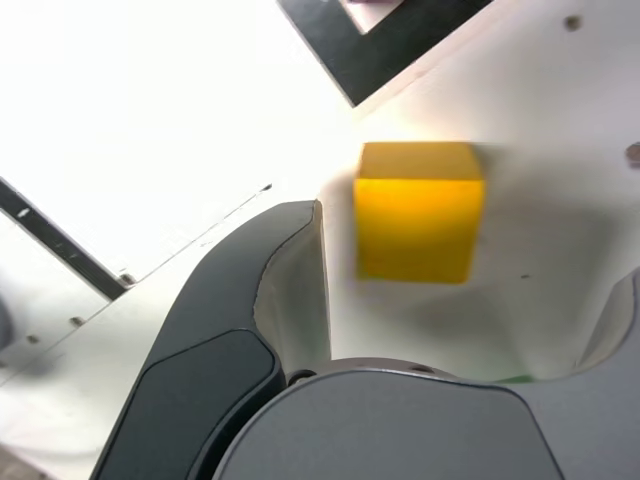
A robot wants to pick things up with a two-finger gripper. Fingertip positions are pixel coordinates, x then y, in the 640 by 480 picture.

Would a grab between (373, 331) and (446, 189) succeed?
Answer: No

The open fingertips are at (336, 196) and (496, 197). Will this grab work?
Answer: Yes

